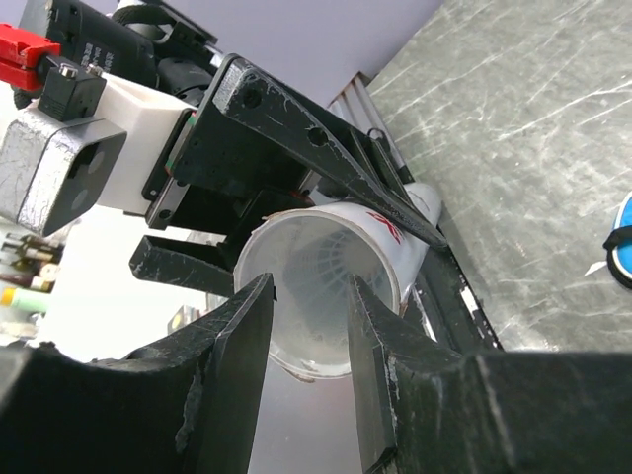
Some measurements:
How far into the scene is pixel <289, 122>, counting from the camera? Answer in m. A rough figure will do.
Approx. 0.17 m.

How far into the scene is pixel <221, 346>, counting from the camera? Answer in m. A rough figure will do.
Approx. 0.08 m.

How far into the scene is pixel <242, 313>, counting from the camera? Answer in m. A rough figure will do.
Approx. 0.10 m.

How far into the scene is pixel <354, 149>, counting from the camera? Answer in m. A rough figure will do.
Approx. 0.21 m.

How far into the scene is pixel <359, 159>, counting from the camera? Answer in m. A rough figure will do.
Approx. 0.20 m.

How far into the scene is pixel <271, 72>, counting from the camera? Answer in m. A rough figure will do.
Approx. 0.72 m.

